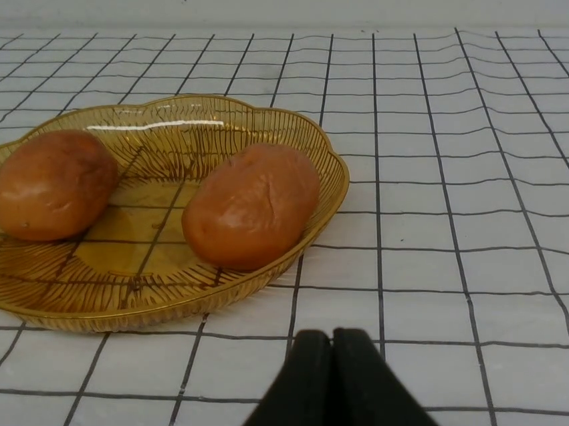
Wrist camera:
### closer to camera: the spot at pixel (68, 246) or the spot at pixel (231, 311)?
The spot at pixel (231, 311).

### Is the gap between the camera and the spot at pixel (68, 228) smaller than 210 millimetres?
Nope.

### What depth would a depth sensor at the camera report for the spot at pixel (470, 253)? A rough figure will do. Say it as you would aloud.
Three hundred sixty-six millimetres.

### Which is more close to camera, the spot at pixel (366, 35) or the spot at pixel (552, 404)?
The spot at pixel (552, 404).

### What's the length of the vector from the spot at pixel (68, 246) to the spot at pixel (231, 311)? A rough figure will do. Say it as you would aloud.
One hundred twenty-seven millimetres.

### What is the distance between the camera and the spot at pixel (503, 420)? A rough figure will do. Say it as you would aloud.
Two hundred sixty-eight millimetres.

